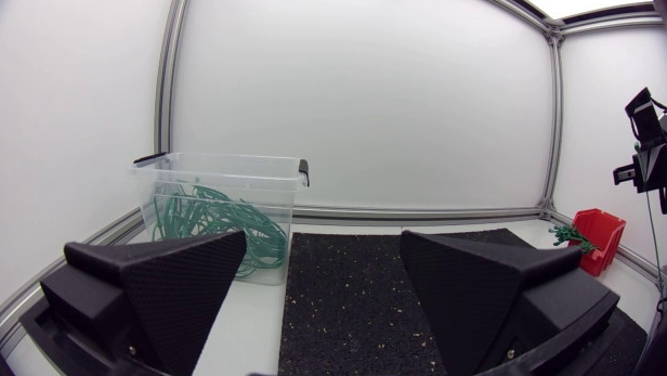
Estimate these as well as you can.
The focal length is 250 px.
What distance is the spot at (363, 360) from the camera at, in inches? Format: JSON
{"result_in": 8.6}
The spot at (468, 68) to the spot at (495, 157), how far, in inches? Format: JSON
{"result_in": 11.8}
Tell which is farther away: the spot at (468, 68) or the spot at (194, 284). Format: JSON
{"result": "spot at (468, 68)"}
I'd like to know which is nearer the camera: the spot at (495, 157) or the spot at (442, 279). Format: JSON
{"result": "spot at (442, 279)"}
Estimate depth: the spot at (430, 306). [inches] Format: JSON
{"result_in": 3.1}
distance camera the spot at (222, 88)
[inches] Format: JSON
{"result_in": 21.5}
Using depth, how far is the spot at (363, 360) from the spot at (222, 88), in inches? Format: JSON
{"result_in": 25.0}
